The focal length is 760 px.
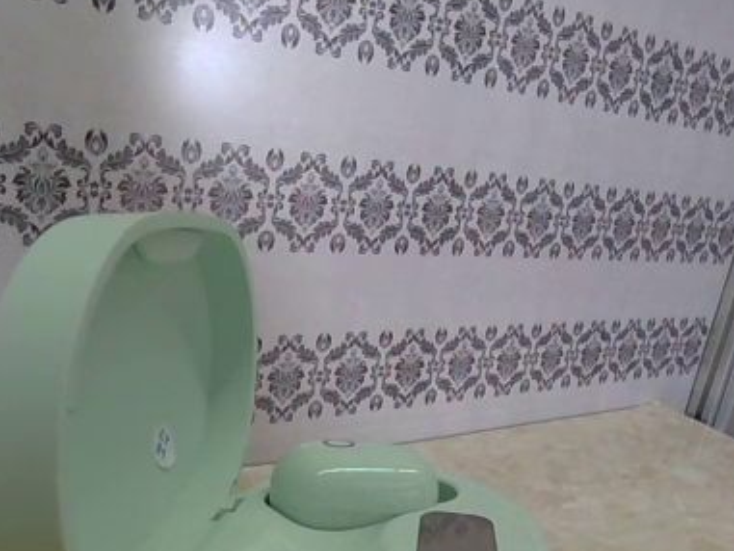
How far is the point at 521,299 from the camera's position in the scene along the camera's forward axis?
697 mm

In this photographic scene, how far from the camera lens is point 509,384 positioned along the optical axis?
0.718 meters

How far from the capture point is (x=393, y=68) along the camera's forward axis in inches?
21.83

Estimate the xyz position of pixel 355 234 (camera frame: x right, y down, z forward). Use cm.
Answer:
(-0.9, -3.0, 57.3)

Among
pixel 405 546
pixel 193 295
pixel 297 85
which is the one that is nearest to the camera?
pixel 405 546

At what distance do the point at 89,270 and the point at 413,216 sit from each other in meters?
0.544

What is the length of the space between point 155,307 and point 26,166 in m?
0.386

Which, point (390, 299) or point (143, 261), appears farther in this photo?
point (390, 299)

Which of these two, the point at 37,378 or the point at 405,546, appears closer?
the point at 37,378

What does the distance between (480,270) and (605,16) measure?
0.769ft

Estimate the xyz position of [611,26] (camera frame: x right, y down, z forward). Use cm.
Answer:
(20.6, -20.9, 66.7)

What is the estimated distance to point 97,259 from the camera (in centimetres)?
6.4

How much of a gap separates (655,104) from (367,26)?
0.332 meters

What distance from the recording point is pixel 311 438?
0.599m

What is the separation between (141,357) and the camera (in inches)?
3.42

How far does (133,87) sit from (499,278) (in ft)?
1.163

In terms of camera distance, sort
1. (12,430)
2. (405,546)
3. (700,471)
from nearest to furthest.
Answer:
(12,430) < (405,546) < (700,471)

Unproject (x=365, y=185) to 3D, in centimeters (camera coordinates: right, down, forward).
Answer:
(-0.2, -6.5, 56.7)

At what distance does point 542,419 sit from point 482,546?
0.712 meters

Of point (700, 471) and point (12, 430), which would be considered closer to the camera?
point (12, 430)

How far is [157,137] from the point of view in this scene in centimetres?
47.0

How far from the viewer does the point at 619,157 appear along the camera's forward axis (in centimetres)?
72.0

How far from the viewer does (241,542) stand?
7.9cm
